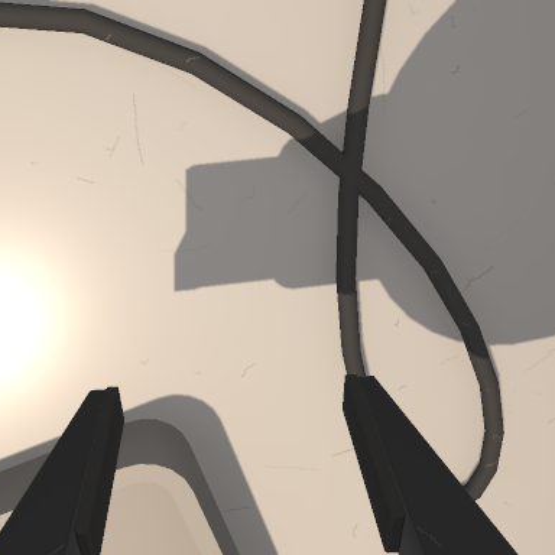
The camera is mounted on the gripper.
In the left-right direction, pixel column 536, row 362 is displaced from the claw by 4 inches to the right.
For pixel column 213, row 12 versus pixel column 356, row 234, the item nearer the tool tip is pixel column 356, row 234.
